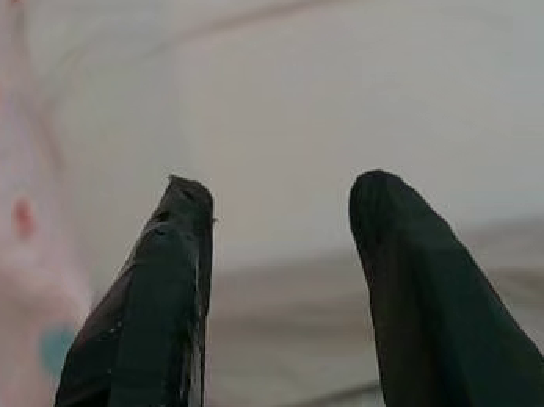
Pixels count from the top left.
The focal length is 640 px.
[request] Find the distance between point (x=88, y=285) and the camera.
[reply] 34.5 cm
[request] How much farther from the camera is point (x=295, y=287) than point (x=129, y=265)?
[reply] 34.1 cm
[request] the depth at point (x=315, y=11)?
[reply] 49.9 cm
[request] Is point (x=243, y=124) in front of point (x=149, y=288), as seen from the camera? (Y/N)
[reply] N
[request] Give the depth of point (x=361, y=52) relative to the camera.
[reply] 48.0 cm
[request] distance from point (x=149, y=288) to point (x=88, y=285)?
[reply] 28.8 cm
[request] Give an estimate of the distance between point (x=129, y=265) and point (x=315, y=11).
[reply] 45.2 cm
